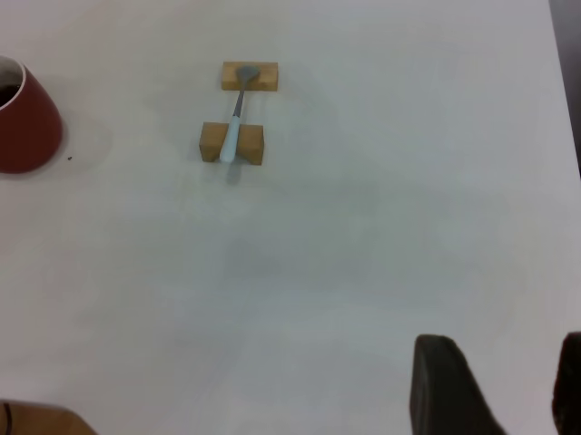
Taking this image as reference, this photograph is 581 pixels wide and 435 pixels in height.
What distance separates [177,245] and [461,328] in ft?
0.894

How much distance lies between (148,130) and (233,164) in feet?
0.346

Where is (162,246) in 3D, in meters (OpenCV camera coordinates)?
(-0.119, 0.024, 0.532)

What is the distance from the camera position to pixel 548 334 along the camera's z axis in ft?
1.594

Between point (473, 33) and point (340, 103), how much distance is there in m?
0.196

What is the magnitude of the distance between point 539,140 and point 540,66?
0.110m

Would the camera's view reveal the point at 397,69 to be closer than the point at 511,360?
No

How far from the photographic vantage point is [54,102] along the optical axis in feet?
2.042

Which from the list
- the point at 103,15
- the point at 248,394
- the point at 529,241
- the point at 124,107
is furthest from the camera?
the point at 103,15

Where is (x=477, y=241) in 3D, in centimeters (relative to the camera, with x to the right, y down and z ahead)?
(18.4, 1.8, 53.1)

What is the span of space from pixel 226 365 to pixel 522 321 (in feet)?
0.862

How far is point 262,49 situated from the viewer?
0.662 metres

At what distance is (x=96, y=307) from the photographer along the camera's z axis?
50.2 cm

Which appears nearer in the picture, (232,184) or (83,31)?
(232,184)

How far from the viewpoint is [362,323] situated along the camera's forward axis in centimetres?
49.2

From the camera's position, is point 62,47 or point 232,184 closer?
point 232,184

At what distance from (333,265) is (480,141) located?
217 millimetres

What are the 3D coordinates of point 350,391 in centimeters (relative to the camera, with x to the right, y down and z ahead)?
(5.4, 14.1, 46.3)

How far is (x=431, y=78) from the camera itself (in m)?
0.636

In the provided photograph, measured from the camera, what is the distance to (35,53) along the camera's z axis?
0.660m

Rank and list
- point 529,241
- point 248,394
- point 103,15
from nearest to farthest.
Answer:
point 248,394
point 529,241
point 103,15

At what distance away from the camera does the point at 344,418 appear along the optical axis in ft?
1.484

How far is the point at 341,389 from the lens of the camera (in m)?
0.464
